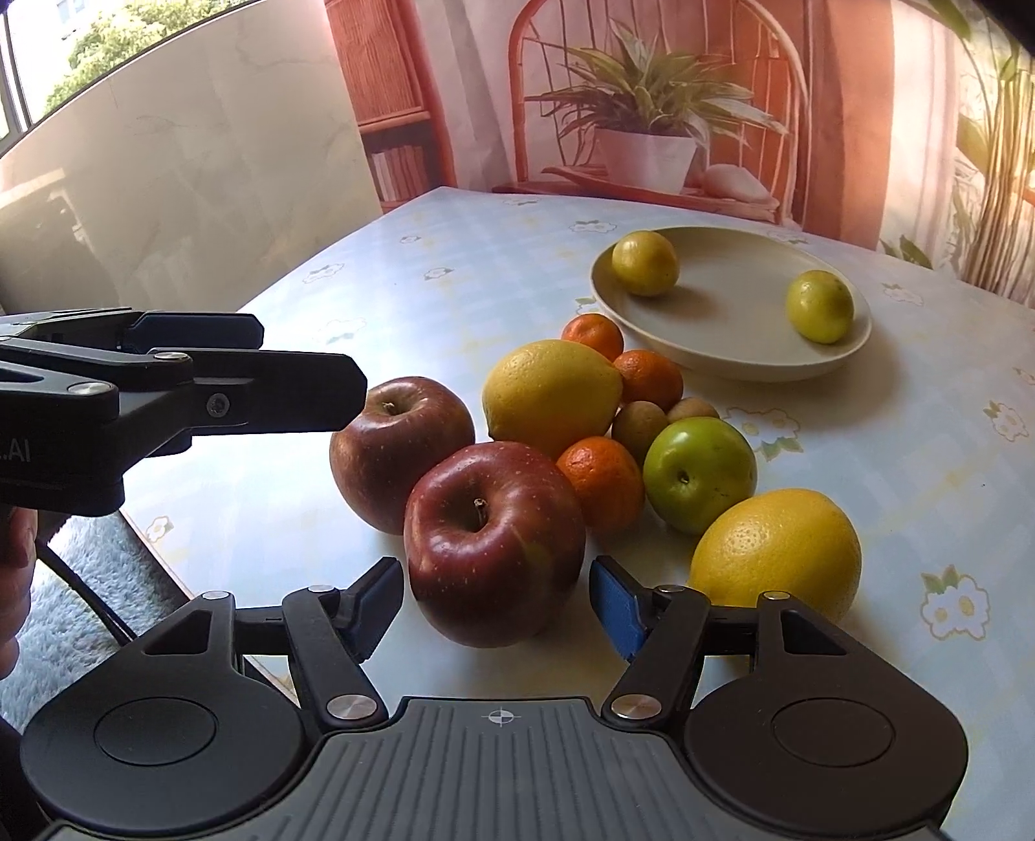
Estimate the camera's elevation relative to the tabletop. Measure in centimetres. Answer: about 17.0cm
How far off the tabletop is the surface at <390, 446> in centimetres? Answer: about 5.2cm
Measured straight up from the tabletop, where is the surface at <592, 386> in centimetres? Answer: about 4.2cm
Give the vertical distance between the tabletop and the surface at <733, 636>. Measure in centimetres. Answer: about 7.8cm
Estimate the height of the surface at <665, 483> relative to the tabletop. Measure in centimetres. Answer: about 3.0cm
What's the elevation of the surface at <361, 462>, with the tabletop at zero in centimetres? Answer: about 5.0cm
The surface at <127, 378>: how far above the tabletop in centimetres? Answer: about 14.1cm
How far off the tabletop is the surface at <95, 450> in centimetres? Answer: about 14.2cm
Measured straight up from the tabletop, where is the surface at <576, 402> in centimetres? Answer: about 4.0cm
